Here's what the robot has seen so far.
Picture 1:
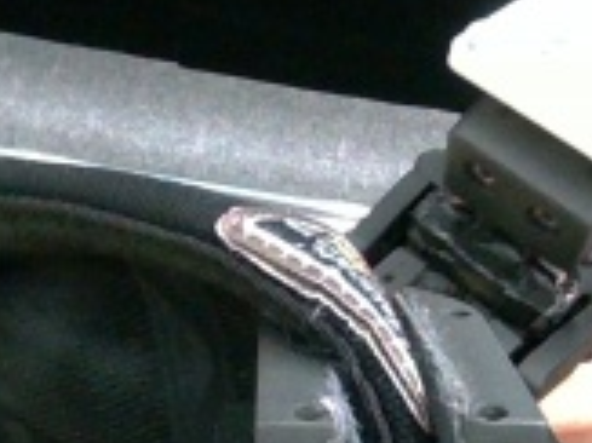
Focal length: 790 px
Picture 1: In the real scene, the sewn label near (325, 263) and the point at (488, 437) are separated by 28 mm, point to point.
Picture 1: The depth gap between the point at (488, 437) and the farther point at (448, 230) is 139 mm.
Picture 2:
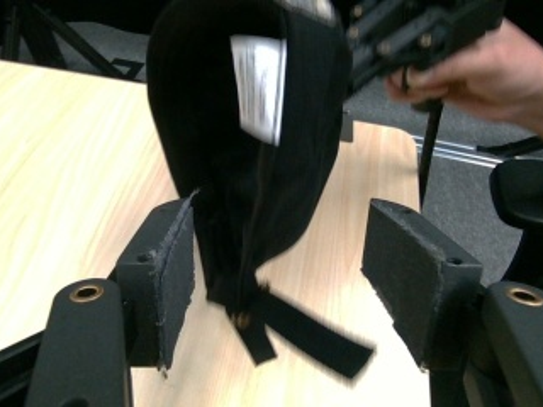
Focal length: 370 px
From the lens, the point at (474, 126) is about 1556 mm away.
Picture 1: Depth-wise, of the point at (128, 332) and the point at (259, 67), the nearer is the point at (128, 332).
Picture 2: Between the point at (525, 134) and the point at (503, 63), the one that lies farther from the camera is the point at (525, 134).
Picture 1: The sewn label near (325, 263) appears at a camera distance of 94 mm.
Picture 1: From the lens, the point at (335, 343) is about 91 mm away.
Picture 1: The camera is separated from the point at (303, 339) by 94 mm.
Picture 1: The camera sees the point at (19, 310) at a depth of 143 mm.
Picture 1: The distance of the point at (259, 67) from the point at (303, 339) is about 1242 mm.
